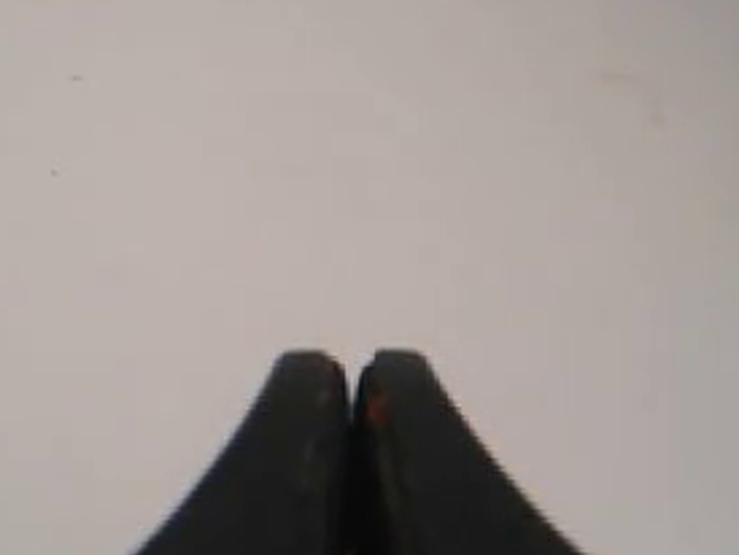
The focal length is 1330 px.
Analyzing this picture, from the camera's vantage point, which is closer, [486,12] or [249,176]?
[249,176]

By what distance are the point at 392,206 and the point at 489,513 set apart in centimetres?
35.5

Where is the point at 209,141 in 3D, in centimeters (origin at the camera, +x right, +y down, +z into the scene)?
(-5.7, -4.8, 46.7)

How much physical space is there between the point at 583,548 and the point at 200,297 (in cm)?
13.6

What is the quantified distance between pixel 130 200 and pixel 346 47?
0.424 feet

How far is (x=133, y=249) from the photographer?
41.8 cm

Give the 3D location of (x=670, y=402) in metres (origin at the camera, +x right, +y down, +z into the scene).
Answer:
(0.083, 0.034, 0.377)

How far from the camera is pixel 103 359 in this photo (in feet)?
1.244

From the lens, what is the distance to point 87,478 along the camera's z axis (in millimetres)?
345

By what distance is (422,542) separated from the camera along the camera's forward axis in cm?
8.5

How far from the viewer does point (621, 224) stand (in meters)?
0.440

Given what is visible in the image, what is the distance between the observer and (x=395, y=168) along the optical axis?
1.505 feet

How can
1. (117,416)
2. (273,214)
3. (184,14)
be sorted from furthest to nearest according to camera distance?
(184,14)
(273,214)
(117,416)

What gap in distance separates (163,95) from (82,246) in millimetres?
93

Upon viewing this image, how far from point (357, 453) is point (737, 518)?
26.6 centimetres

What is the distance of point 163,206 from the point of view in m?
0.436

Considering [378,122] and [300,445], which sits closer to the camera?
[300,445]

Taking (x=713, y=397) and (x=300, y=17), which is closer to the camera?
(x=713, y=397)

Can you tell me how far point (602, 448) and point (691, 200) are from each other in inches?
4.91

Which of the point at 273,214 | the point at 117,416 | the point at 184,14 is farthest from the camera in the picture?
the point at 184,14

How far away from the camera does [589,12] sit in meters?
0.558

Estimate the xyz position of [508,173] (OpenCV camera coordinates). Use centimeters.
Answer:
(4.8, -3.6, 46.1)

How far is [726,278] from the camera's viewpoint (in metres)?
0.420
